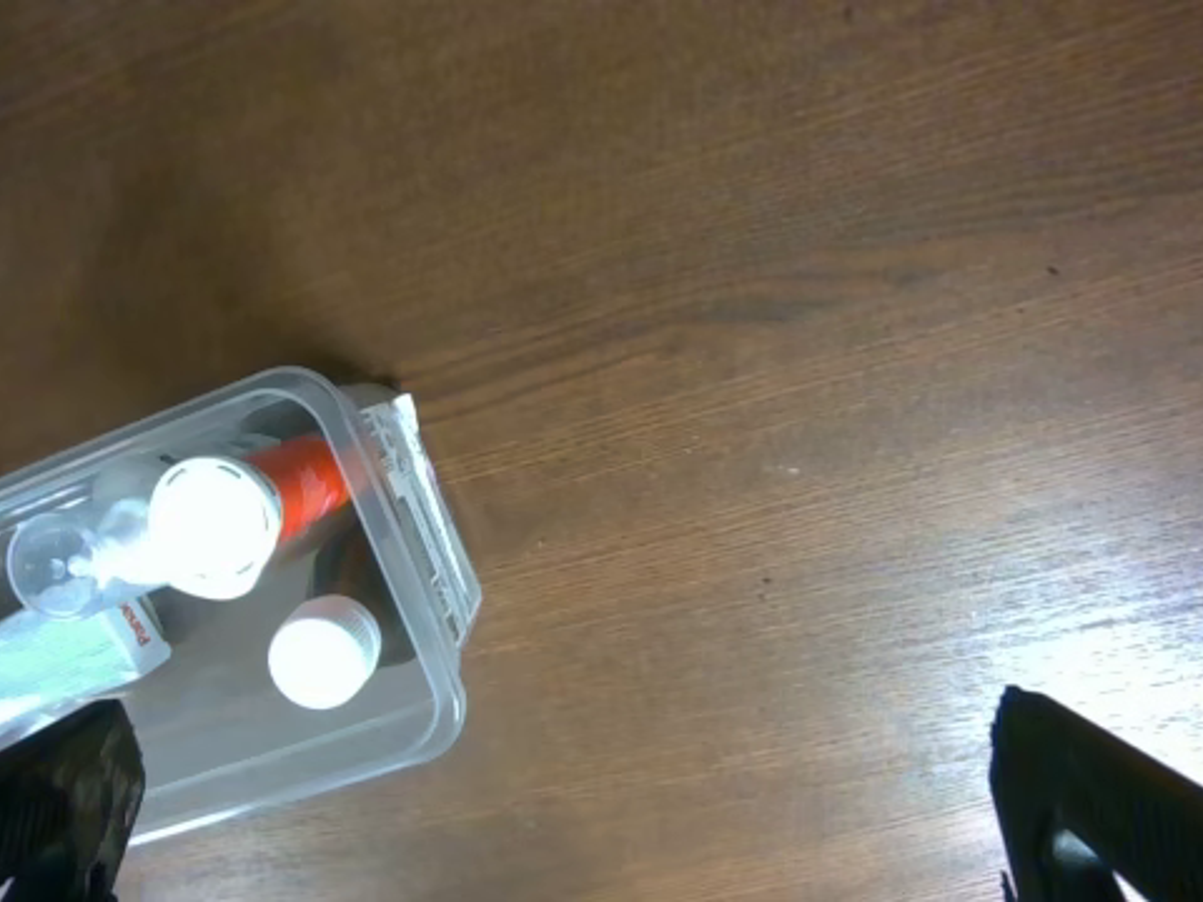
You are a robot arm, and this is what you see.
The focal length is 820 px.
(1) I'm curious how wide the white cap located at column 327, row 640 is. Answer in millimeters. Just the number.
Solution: 34
